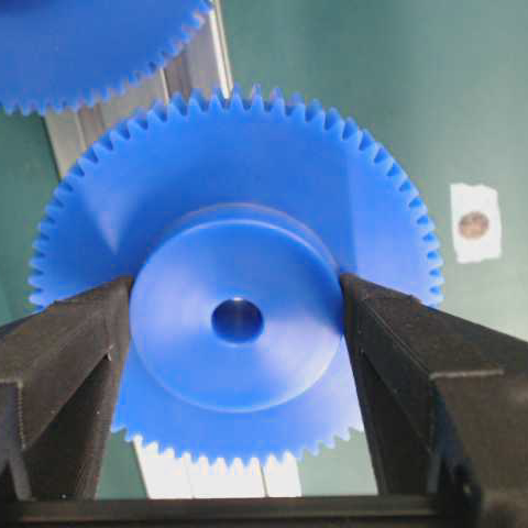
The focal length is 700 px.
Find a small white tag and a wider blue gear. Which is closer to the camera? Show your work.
Small white tag: pixel (475, 219), depth ≈ 27.1 cm
Wider blue gear: pixel (237, 204), depth ≈ 16.1 cm
Comparison: 16.1 < 27.1
Answer: wider blue gear
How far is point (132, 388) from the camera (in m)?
0.169
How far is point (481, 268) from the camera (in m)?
0.278
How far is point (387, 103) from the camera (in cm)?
25.5
